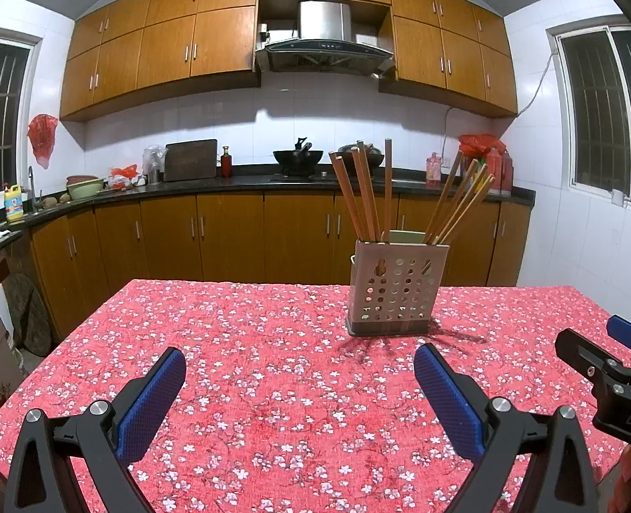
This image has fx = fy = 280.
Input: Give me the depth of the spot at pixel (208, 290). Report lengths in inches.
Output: 19.5
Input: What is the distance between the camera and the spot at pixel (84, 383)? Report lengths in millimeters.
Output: 224
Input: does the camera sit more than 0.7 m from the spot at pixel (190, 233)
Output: yes
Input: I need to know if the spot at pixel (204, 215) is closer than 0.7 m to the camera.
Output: no
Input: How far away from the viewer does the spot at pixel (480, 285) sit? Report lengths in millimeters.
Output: 1730
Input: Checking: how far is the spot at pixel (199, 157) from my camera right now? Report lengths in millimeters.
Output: 1773
